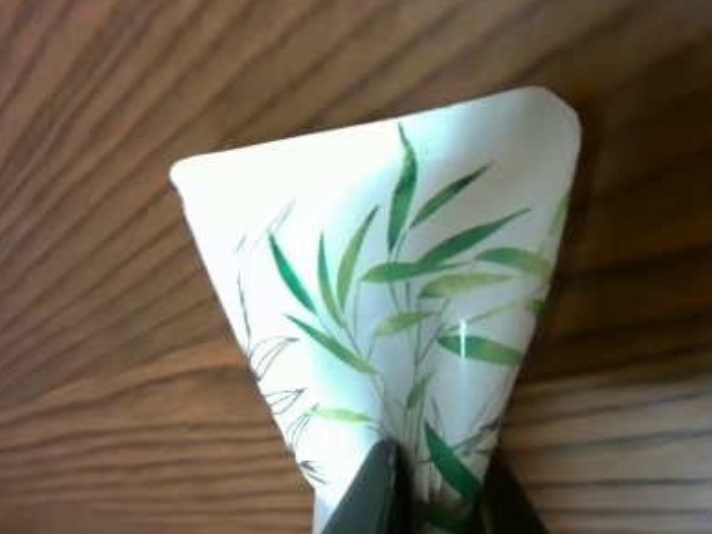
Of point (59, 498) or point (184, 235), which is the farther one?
point (59, 498)

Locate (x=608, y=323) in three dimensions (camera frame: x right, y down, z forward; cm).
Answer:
(4.3, 1.0, 9.6)

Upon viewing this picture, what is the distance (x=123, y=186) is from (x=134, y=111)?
0.064 feet

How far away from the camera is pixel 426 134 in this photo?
98 mm

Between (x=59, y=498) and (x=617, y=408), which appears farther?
(x=59, y=498)

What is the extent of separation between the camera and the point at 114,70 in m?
0.138

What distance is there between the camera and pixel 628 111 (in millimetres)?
84

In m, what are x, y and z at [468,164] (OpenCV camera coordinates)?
(0.018, -0.016, 0.093)

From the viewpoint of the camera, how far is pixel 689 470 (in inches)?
3.79

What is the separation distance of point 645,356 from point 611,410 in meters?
0.012

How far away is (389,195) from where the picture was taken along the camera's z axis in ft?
0.337

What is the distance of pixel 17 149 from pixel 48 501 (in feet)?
0.427

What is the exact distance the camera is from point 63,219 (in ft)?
0.548

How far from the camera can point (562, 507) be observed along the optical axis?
0.369ft

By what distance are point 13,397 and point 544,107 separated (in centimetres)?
20.2

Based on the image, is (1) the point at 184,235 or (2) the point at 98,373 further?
(2) the point at 98,373

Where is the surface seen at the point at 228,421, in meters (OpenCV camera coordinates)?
(-0.032, 0.039, 0.158)

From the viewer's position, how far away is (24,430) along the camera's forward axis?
218 mm

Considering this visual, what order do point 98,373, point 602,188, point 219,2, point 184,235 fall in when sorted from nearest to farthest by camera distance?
1. point 602,188
2. point 219,2
3. point 184,235
4. point 98,373

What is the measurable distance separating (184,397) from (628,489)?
112mm

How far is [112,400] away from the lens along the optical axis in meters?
0.183

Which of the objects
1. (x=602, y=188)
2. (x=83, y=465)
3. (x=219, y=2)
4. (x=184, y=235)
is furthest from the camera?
(x=83, y=465)

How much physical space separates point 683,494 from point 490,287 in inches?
2.06
